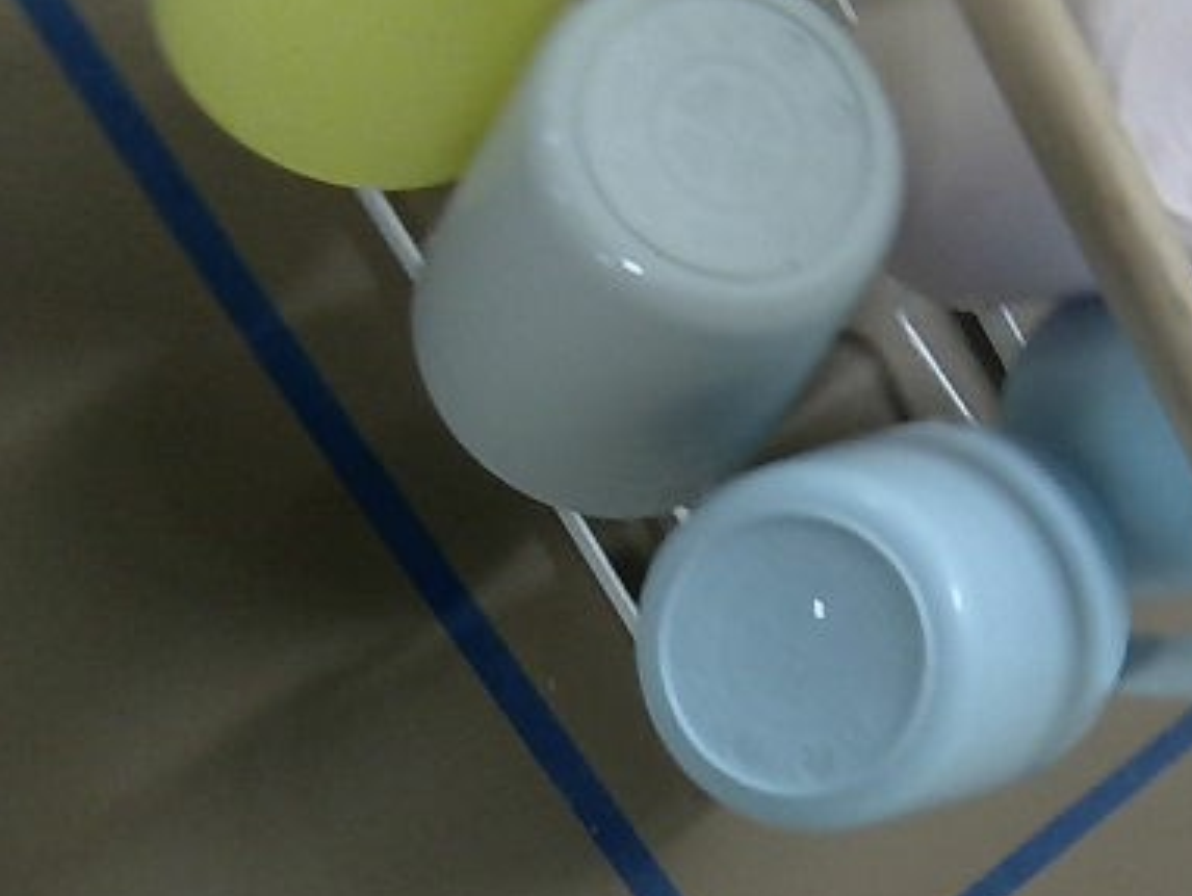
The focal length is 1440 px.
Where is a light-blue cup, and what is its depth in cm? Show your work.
Location: (884, 625)
Opposite edges: (830, 451), (932, 808)
Span in the image = √((932 − 830)² + (808 − 451)²) = 371 px
Actual span ≈ 5.7 cm
Depth = focal length × actual span / span in the image = 1440 × 5.7 / 371 = 22.1 cm
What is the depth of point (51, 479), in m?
0.321
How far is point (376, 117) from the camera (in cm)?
23.9
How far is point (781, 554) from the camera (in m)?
0.218
